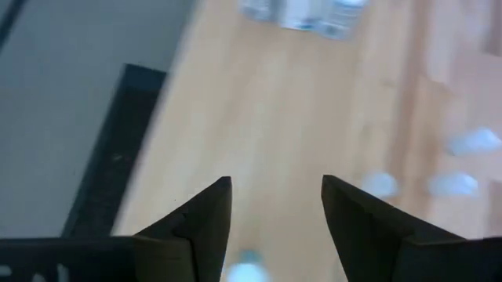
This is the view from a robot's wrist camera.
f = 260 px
Operator: From the wrist camera view, how far is the bottle near [245, 271] from the fingertips, in centimetres?
Robot: 10.2 centimetres.
